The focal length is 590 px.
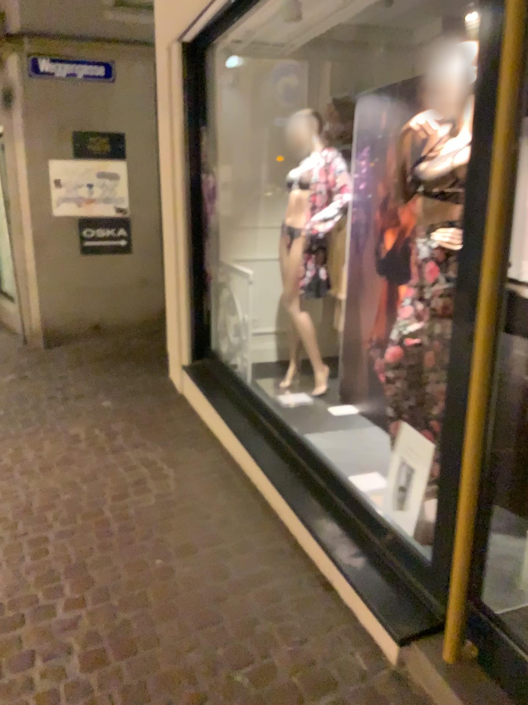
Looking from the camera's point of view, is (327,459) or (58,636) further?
(327,459)

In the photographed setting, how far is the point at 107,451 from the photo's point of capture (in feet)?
11.6

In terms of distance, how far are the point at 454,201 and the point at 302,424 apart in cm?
170

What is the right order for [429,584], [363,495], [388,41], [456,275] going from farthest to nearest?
[388,41]
[363,495]
[456,275]
[429,584]

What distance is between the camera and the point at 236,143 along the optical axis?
13.5 ft

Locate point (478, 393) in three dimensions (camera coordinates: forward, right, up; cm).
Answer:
(142, 52, -12)

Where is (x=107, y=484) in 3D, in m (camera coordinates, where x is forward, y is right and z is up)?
(3.08, -0.81, -0.73)

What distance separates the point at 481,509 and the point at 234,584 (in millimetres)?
1027

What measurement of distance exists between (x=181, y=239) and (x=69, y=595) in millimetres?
2822

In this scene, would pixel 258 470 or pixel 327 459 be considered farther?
pixel 258 470

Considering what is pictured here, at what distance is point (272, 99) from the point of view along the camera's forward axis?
4098mm

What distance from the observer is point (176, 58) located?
4012 millimetres

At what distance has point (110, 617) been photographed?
206 cm

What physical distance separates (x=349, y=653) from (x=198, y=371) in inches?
110

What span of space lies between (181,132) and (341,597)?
3319 mm

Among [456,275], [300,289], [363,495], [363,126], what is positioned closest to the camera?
[456,275]

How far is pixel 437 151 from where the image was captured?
219 centimetres

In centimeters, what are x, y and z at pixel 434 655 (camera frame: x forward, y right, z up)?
(169, 49, -89)

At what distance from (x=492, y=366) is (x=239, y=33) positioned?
322 cm

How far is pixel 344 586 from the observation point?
2088mm

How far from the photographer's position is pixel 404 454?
2.37 meters

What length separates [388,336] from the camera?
7.87ft
